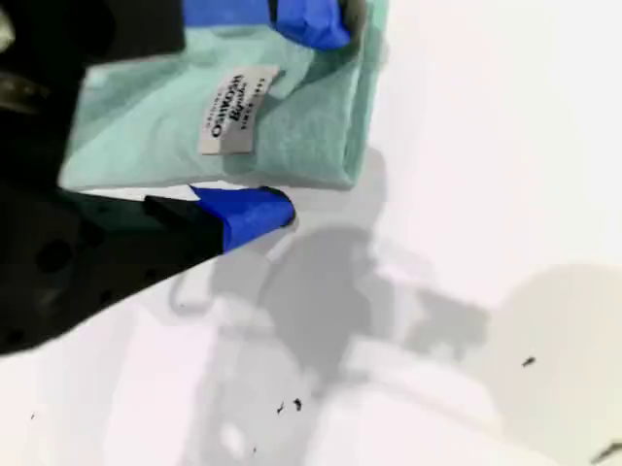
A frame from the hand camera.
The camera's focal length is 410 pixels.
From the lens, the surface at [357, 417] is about eleven centimetres away.
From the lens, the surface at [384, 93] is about ten centimetres away.
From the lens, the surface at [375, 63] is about ten centimetres away.
